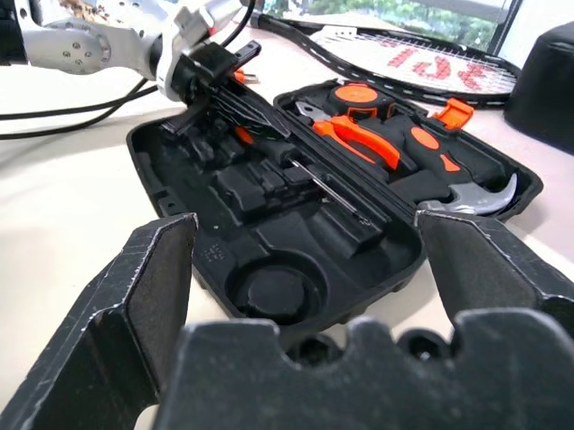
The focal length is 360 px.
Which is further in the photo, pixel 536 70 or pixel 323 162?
pixel 536 70

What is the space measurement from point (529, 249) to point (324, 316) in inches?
5.12

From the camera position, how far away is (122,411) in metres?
0.062

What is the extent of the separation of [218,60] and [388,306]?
0.226 meters

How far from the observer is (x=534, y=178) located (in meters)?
0.287

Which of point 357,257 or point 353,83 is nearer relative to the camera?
point 357,257

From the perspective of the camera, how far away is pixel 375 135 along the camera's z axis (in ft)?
1.067

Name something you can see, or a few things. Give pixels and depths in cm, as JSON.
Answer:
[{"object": "slim screwdriver", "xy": [324, 191], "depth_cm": 27.5}]

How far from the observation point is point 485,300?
7.2cm

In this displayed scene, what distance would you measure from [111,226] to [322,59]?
1.333 ft

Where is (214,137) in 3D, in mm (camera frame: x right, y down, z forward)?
(-64, -70, 319)

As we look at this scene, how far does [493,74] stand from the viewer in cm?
54.1

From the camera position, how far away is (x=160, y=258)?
7.3 cm

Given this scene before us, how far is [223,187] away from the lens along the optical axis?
0.874ft

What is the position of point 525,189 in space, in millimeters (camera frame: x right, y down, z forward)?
(194, -21, 287)

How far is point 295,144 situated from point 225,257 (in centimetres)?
14.3

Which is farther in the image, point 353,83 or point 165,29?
point 353,83

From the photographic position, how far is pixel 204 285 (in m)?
0.205
